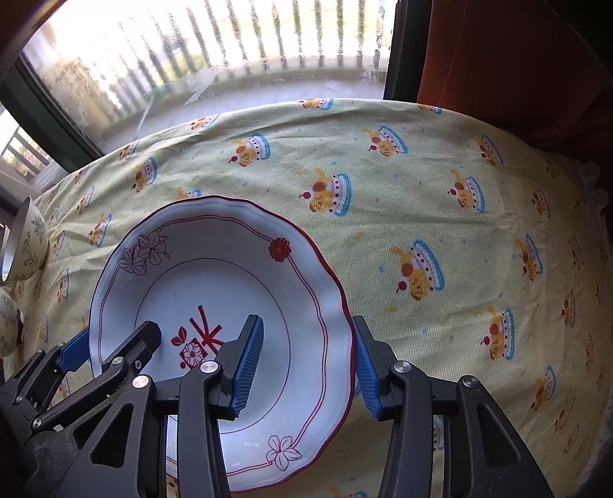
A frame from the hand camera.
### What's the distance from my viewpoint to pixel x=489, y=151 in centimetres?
16.5 cm

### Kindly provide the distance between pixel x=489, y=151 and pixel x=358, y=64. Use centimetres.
175.9 cm

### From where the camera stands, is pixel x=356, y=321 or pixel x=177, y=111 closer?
Pixel x=356, y=321

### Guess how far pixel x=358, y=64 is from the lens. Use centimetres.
126.3 cm

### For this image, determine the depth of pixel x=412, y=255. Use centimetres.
14.5 cm

